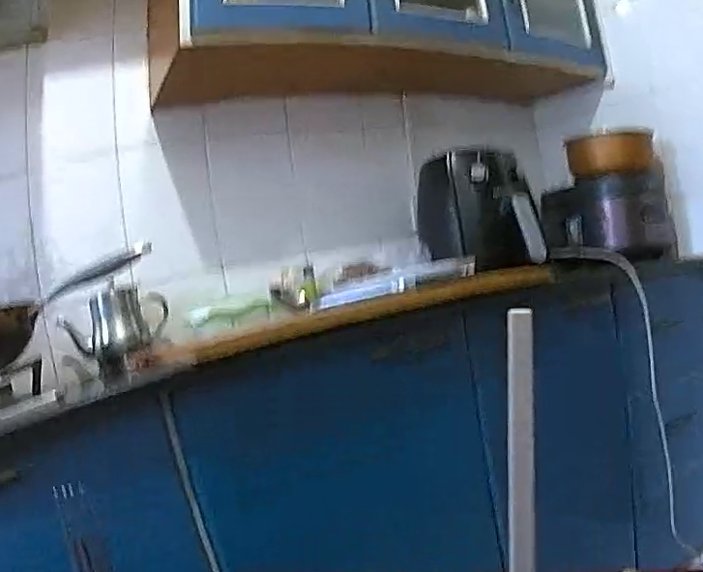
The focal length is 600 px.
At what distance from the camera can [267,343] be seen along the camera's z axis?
725 millimetres

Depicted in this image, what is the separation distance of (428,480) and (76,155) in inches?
38.15

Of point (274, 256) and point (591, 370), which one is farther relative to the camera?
point (274, 256)

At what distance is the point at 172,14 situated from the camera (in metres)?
1.01

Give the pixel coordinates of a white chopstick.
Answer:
[518, 450]

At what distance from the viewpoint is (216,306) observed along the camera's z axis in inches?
46.11

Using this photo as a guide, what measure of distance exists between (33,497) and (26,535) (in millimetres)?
47

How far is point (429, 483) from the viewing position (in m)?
0.86

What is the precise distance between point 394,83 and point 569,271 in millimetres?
671

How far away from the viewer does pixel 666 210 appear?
4.216ft

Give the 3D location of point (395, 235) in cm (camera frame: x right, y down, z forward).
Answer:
(10.5, -12.4, 146.7)

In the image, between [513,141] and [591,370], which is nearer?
[591,370]

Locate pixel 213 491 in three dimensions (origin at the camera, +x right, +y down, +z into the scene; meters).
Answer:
(-0.185, 0.246, 0.715)

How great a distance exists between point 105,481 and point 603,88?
1508 mm

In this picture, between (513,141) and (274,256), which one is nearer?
(274,256)

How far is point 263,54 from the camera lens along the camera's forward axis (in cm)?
109.5

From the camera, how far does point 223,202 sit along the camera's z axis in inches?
50.76

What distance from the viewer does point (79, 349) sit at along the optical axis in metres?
1.06
